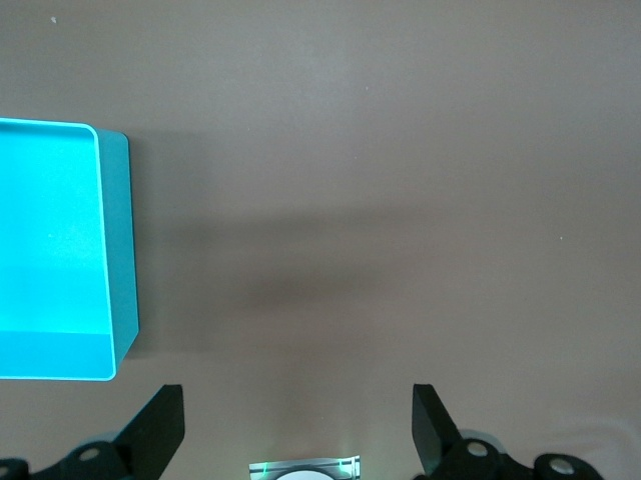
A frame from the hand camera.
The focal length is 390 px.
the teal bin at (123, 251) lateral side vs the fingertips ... left
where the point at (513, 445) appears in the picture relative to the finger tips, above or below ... below
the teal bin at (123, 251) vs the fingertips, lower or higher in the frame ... higher
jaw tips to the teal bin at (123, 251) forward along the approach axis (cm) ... 34.3
